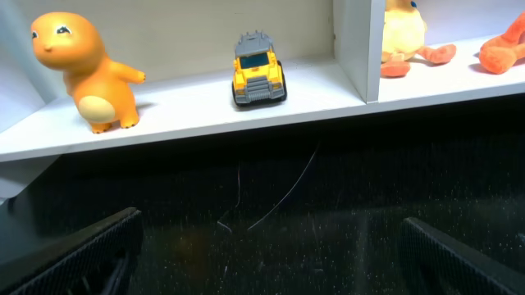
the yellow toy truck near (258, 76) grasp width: 5.5 centimetres
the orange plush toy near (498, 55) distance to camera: 28.0 centimetres
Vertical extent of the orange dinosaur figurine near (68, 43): 13.2 centimetres
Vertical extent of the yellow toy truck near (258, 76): 6.4 centimetres
